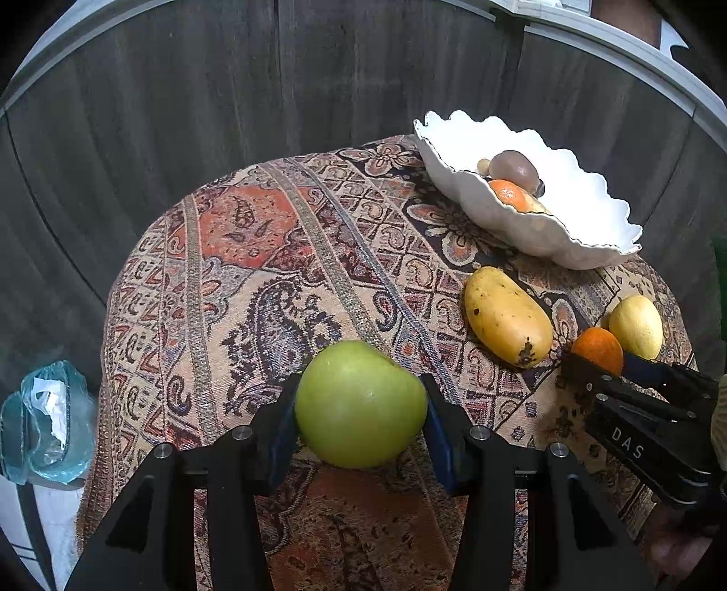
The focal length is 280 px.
Q1. What depth would a depth sensor at the camera report for the point at 427,256 in mm?
A1. About 215 mm.

Q2. Where along the depth axis is the dark wood-panel wall at 181,113, counting from the camera in mm?
A2. About 234 mm.

Q3. How far would I have to move to get from the dark wood-panel wall at 181,113 to the green apple at 361,404 in a straight line in mm?
A3. About 387 mm.

